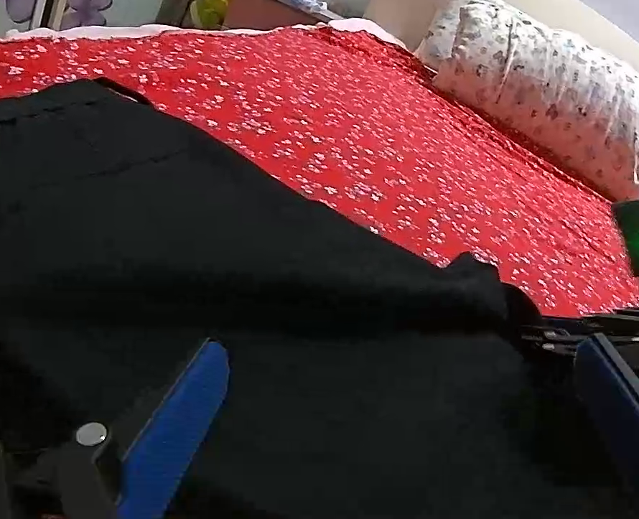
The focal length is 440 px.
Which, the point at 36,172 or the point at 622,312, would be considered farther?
the point at 622,312

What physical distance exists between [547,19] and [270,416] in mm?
1827

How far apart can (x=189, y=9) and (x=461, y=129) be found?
1542 millimetres

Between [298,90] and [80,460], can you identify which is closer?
[80,460]

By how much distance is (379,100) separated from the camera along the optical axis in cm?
73.3

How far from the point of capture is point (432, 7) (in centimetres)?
148.5

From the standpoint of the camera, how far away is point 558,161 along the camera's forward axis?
3.375 ft

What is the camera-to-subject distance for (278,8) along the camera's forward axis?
4.733ft

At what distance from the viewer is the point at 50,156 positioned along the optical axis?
164 mm

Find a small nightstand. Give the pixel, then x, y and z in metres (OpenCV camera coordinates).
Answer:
[276, 3], at (-0.198, -0.932, 1.439)

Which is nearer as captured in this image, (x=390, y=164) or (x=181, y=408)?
(x=181, y=408)

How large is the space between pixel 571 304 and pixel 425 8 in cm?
151.6

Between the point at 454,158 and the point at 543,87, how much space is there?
54.9 cm

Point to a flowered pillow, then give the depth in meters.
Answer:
(548, 90), 0.963 meters

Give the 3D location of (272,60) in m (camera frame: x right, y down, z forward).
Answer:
(-0.080, -0.297, 0.620)

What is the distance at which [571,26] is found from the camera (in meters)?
1.37

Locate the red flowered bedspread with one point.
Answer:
(369, 125)

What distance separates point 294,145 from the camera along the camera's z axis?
0.42 metres

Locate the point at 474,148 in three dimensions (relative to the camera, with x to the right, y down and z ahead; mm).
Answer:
(292, -210, 781)

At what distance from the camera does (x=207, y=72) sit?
17.99 inches
